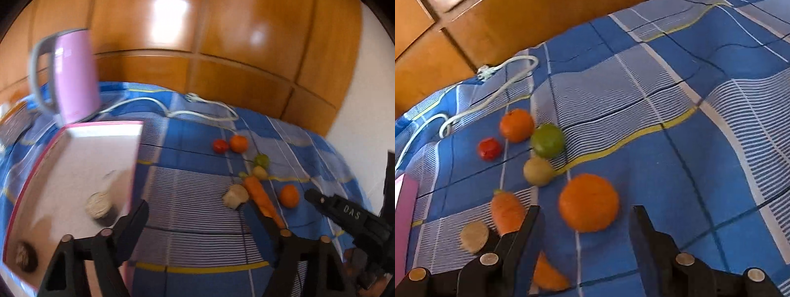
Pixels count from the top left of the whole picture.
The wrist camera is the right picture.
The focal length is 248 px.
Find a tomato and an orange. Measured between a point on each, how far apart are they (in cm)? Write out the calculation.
Tomato: at (489, 148), depth ≈ 27.2 cm
Orange: at (589, 203), depth ≈ 15.9 cm
Offset in the image plane ≈ 11.9 cm
Depth offset = 27.2 - 15.9 = 11.3 cm
Total distance = sqrt(offset in the image plane^2 + depth offset^2) = sqrt(11.9^2 + 11.3^2) = 16.4 cm
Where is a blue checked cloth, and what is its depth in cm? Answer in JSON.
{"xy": [753, 114], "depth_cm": 16.5}
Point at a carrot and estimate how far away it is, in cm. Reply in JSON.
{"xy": [507, 213], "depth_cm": 18.4}
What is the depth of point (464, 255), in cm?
20.2
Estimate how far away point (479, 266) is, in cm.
7.1
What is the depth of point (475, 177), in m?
0.275
